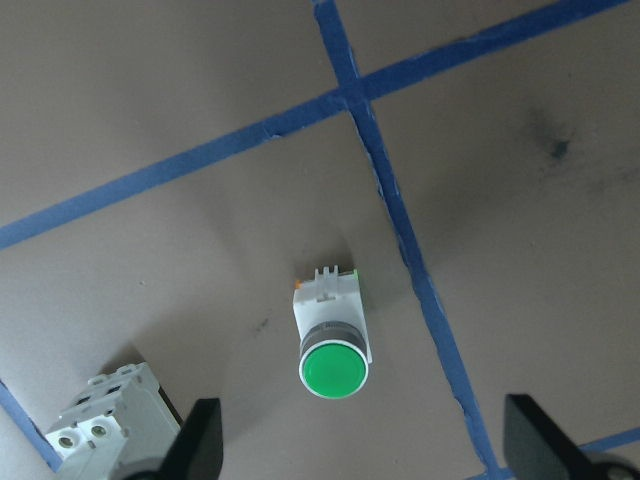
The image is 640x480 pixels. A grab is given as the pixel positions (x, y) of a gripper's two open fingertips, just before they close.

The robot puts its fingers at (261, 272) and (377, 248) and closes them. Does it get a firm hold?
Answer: No

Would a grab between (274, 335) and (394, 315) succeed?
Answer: Yes

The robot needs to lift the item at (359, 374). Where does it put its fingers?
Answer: [[276, 331], [388, 311]]

